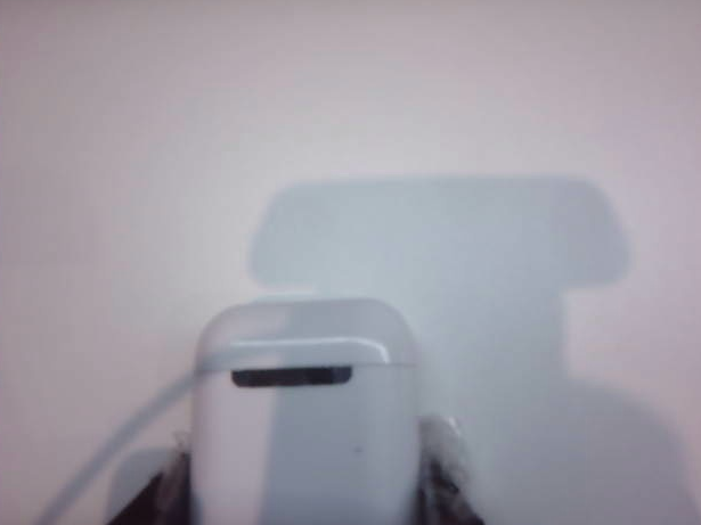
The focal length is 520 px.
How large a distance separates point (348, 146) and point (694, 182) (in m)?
0.077

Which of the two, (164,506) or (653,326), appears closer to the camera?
(164,506)

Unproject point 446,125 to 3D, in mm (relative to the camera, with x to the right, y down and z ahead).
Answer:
(23, -32, 122)

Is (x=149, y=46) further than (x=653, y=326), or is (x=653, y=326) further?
(x=149, y=46)

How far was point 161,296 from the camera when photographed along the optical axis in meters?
0.121

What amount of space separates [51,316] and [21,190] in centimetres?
3.5

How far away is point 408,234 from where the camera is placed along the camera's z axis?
11.7 centimetres

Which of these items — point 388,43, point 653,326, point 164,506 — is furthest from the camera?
point 388,43

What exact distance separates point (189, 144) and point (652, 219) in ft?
0.357

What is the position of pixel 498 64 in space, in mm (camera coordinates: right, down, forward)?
(36, -48, 125)

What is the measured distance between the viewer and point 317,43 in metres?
0.133

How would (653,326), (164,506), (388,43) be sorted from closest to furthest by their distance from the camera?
(164,506), (653,326), (388,43)

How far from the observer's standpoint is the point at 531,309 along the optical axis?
10.9 cm

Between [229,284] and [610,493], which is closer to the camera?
[610,493]

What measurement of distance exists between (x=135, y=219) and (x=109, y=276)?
1.5cm

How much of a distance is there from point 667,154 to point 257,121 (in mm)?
95

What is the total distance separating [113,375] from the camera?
11.8cm

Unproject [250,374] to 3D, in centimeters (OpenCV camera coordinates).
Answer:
(-1.7, 1.9, 9.1)

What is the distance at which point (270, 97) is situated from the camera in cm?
13.1

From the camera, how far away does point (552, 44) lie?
124 millimetres

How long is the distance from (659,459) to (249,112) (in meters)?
0.118

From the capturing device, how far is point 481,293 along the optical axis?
11.2 cm

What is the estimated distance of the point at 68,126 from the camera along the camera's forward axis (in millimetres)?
137
